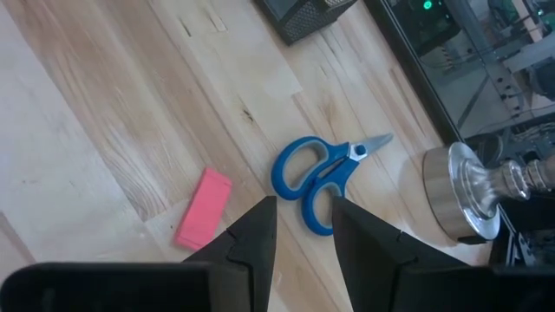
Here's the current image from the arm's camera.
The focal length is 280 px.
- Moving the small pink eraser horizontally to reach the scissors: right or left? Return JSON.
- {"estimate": "right"}
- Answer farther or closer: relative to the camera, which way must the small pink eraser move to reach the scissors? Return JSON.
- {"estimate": "farther"}
